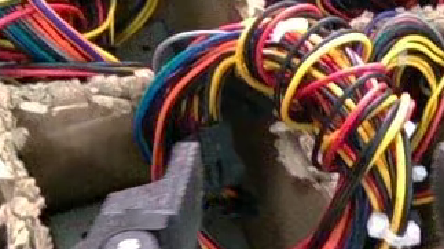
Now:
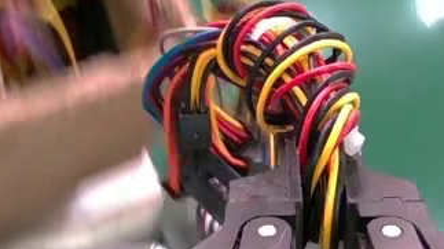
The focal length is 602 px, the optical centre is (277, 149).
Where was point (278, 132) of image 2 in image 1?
moved
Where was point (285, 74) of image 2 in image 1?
moved
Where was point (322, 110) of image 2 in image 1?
moved
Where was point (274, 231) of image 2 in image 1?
on the gripper
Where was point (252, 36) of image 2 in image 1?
moved
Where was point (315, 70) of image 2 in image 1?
moved
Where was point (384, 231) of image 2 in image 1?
on the gripper
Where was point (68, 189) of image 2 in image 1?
out of view
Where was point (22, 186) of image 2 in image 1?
out of view
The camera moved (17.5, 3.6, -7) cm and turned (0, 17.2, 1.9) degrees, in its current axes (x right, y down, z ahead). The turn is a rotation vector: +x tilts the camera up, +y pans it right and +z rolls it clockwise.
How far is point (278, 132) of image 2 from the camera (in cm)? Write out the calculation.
In image 1: it moved, so can't triangulate
Depth by eye ≈ 15.0 cm
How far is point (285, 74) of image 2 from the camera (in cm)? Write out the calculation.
In image 1: it moved, so can't triangulate
Depth by eye ≈ 14.8 cm
